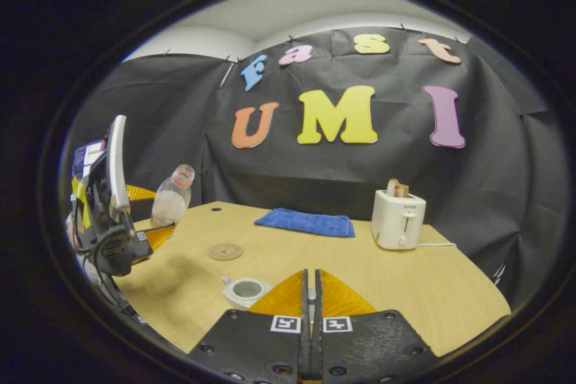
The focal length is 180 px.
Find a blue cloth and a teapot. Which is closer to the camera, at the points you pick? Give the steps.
Blue cloth: pixel (307, 222), depth ≈ 65.7 cm
Teapot: pixel (246, 290), depth ≈ 20.9 cm
Compare the depths: 20.9 < 65.7
Closer: teapot
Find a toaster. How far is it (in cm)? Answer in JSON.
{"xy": [399, 219], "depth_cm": 42.3}
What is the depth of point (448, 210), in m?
0.563
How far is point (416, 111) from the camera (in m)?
0.494
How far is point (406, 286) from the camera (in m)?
0.284
